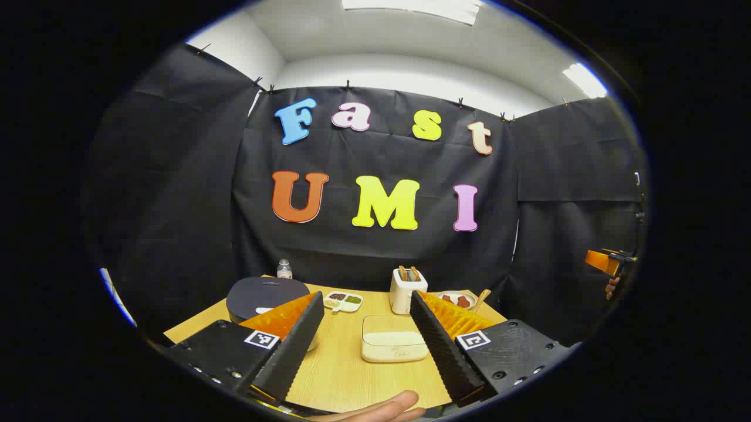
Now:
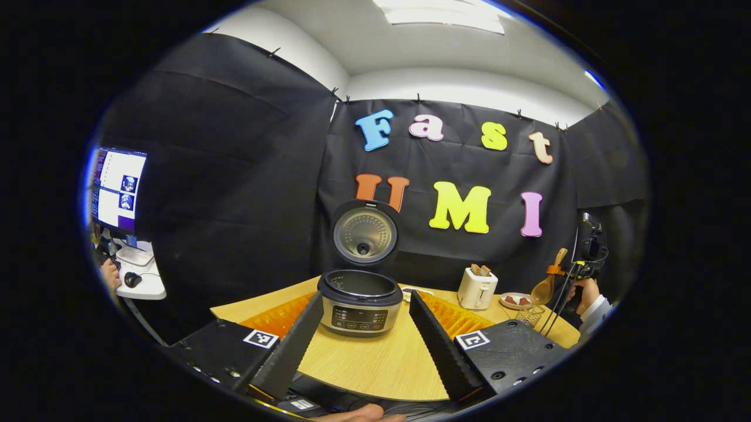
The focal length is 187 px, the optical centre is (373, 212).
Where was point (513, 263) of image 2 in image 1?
[446, 260]
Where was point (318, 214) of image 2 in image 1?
[237, 219]
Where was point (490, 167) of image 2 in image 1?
[419, 159]
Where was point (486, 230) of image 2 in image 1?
[414, 226]
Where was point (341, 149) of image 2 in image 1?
[257, 144]
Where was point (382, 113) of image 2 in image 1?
[304, 103]
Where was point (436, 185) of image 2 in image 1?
[359, 180]
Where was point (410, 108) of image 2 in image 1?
[337, 96]
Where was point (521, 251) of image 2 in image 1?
[454, 246]
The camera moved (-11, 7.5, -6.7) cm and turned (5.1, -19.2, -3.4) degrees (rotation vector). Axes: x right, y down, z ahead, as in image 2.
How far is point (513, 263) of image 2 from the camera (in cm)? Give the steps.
Match in image 1: (446, 260)
Lens distortion: too large to triangulate
Depth by eye ≈ 78.2 cm
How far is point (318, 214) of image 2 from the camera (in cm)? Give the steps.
Match in image 1: (237, 219)
Lens distortion: too large to triangulate
Depth by eye ≈ 118.7 cm
